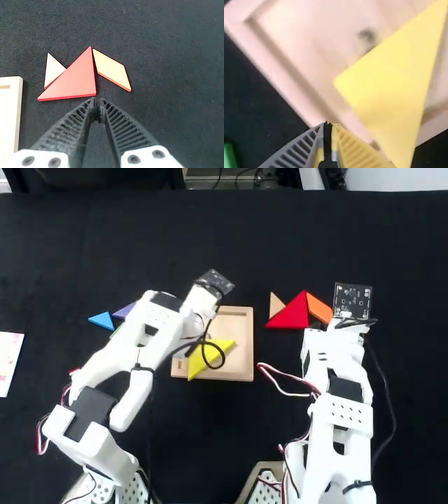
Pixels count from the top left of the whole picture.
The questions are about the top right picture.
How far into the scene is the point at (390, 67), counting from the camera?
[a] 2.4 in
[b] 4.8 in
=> b
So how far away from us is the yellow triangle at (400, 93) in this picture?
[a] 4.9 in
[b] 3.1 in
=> a
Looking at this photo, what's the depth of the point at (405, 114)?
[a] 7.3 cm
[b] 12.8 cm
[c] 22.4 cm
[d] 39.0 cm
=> b
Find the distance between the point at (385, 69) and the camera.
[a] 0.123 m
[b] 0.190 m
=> a
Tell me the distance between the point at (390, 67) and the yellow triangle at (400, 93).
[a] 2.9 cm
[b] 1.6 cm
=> b
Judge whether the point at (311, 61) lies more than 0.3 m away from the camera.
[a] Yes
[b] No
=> b
